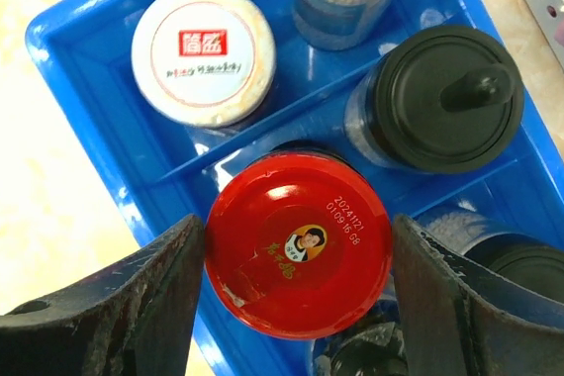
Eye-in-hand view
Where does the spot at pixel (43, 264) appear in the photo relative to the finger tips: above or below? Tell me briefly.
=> In the photo, the spot at pixel (43, 264) is below the finger tips.
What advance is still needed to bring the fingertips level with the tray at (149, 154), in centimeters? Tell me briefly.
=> Still 8.3 cm.
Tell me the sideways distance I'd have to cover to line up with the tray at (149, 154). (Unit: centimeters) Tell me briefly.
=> Roughly 8.9 cm to the left for the tray at (149, 154).
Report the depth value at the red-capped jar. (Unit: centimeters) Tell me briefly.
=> About 14.2 cm.
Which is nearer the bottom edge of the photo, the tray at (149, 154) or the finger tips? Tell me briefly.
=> The finger tips are closer to the bottom edge than the tray at (149, 154).
